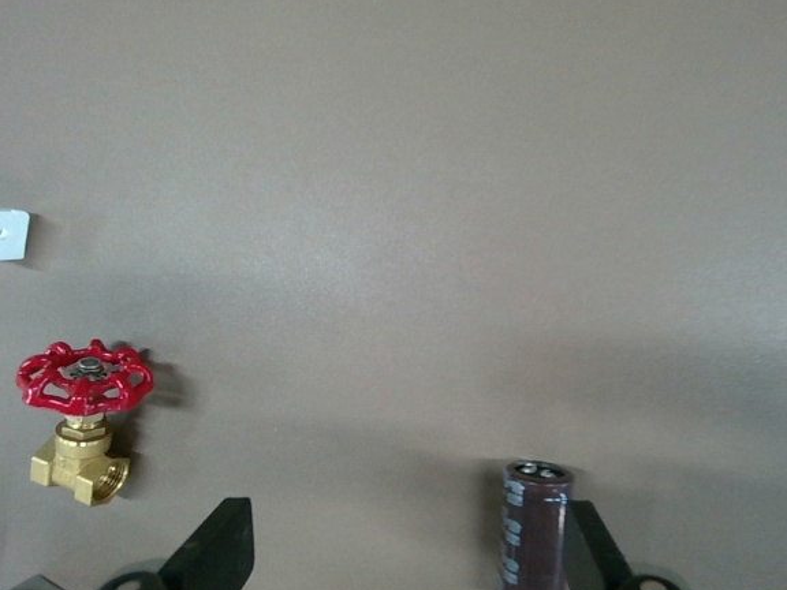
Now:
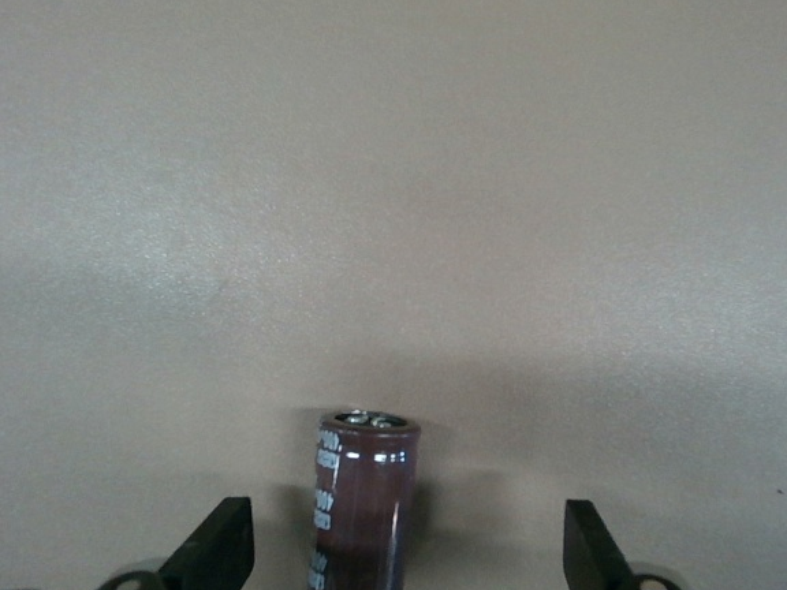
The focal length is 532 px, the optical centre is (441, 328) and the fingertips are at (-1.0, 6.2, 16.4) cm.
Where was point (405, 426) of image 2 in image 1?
[563, 477]
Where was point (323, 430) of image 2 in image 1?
[510, 480]
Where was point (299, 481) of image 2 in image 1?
[489, 508]
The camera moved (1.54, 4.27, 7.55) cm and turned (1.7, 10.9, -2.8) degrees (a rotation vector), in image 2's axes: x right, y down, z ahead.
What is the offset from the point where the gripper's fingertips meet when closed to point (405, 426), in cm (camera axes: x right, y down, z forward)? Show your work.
Match in image 1: (563, 477)
Lens distortion: small
Without the rotation = (563, 477) rotated by (-1.7, -10.9, 2.8) degrees = (453, 494)
Disparity in y = 494 − 426 = 68 px
Pixels from centre = 494 − 328 = 166 px
Depth = (focal length × move down − pixels from centre × move ahead) ÷ disparity = (532 × 4.27 − 166 × 7.55) ÷ 68 = (2271.64 − 1253.3) ÷ 68 = 1018.34 ÷ 68 = 15.0 cm
Right of the camera = (x − centre x) × depth ÷ focal length = (405 − 441) × 15.0 ÷ 532 = -1.0 cm
Down from the camera = (y − centre y) × depth ÷ focal length = (426 − 328) × 15.0 ÷ 532 = 2.8 cm
From the fingertips = (right, down, depth) − fingertips = (-1.0, 2.8, 15.0) − (-1.0, 6.2, 16.4) = (0.0, -3.4, -1.4) cm
Between the fingers? no
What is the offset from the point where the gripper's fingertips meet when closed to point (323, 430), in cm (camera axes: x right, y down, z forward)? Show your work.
Match in image 1: (510, 480)
Lens distortion: small
Without the rotation = (510, 480) rotated by (-1.7, -10.9, 2.8) degrees = (401, 497)
Disparity in x = 401 − 323 = 78 px
Pixels from centre = 401 − 441 = -40 px
Depth = (focal length × move right − pixels from centre × move ahead) ÷ disparity = (532 × 1.54 − (-40) × 7.55) ÷ 78 = (819.28 − (-302)) ÷ 78 = 1121.28 ÷ 78 = 14.4 cm
Right of the camera = (x − centre x) × depth ÷ focal length = (323 − 441) × 14.4 ÷ 532 = -3.2 cm
Down from the camera = (y − centre y) × depth ÷ focal length = (430 − 328) × 14.4 ÷ 532 = 2.8 cm
From the fingertips = (right, down, depth) − fingertips = (-3.2, 2.8, 14.4) − (-1.0, 6.2, 16.4) = (-2.2, -3.4, -2.0) cm
Between the fingers? no
